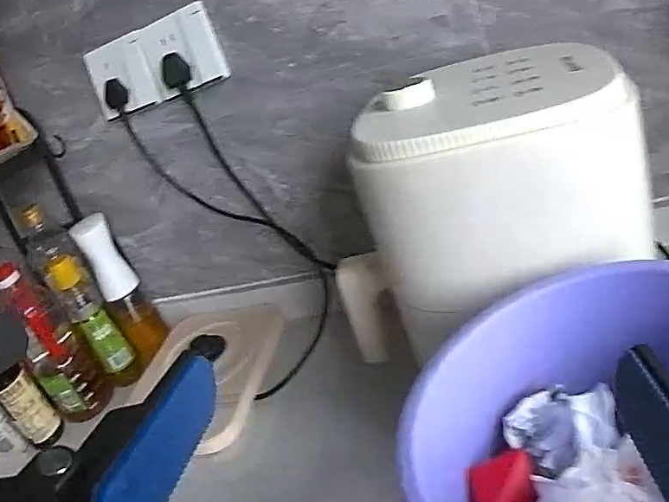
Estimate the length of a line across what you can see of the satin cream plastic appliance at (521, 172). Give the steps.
Actual size ≈ 18.8 cm
Edges: (374, 240), (640, 118)
Size in the image = √((640 − 374)² + (240 − 118)²) = 293 px
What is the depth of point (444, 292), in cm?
34.2
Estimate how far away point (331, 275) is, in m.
0.61
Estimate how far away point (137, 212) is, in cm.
61.2
